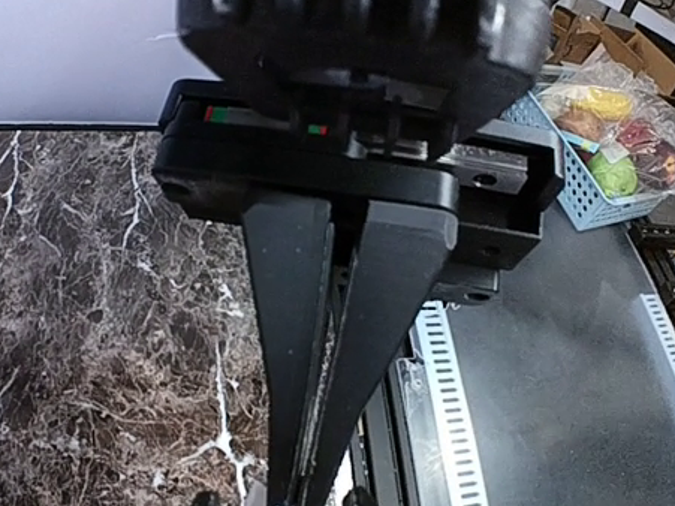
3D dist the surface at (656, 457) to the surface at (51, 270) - 714 mm
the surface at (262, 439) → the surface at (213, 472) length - 53 mm
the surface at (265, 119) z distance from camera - 113 mm
